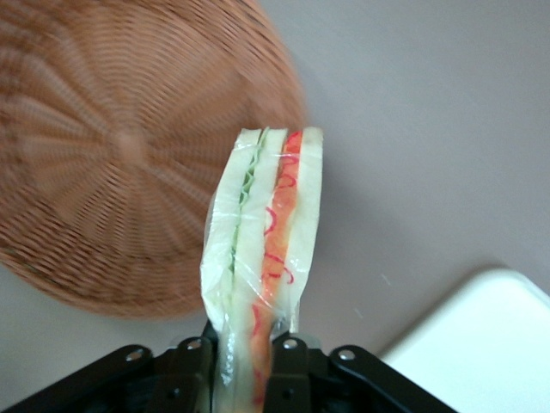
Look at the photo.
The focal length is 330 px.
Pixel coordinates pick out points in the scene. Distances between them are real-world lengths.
I want to know how far the point at (415,66) is from the point at (415,400). Round it. 0.25 m
What's the difference between how far the point at (39,172) is and how far the point at (415,66) is from the camera? Round it. Close to 0.04 m.
what is distance of the point at (45,32) to the camera
Round it. The point at (45,32) sits about 0.27 m away.
Between the point at (375,293) and the point at (415,400), which is at greater depth? That would be the point at (375,293).
How much distance separates the camera from the point at (137,79)? Round it. Estimated at 0.27 m.
Camera-to-point at (443,253) range? Round it. Depth: 0.31 m.
